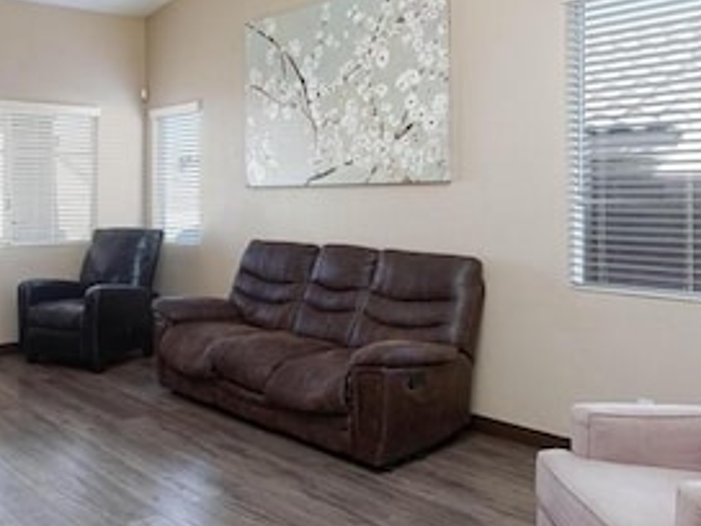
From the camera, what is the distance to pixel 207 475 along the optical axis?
331 centimetres

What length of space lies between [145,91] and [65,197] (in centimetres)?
119

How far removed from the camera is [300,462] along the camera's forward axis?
353cm

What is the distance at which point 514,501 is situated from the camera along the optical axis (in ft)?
10.5

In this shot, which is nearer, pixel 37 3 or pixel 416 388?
pixel 416 388

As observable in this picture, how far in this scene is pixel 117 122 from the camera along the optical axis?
602 cm

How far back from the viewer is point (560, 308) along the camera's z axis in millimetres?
3708

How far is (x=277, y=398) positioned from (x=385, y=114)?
69.0 inches

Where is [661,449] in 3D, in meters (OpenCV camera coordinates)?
(0.96, 0.57, 2.48)

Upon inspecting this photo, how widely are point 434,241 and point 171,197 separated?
110 inches

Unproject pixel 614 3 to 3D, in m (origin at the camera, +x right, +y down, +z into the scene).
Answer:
(1.21, -1.22, 3.43)

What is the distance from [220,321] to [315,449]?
4.21ft

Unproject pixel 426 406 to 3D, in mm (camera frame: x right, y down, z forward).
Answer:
(342, 671, 3611)

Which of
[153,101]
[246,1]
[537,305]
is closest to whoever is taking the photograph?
[537,305]

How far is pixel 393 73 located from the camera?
4203 millimetres

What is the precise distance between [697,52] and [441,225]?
1482mm

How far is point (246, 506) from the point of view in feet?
9.88

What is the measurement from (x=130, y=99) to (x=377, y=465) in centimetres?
410

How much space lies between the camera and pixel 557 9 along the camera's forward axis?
11.7ft

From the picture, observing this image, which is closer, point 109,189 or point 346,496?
point 346,496

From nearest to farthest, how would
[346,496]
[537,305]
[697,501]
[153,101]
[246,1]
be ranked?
1. [697,501]
2. [346,496]
3. [537,305]
4. [246,1]
5. [153,101]

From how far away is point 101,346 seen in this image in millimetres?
5032

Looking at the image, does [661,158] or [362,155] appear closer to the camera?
[661,158]
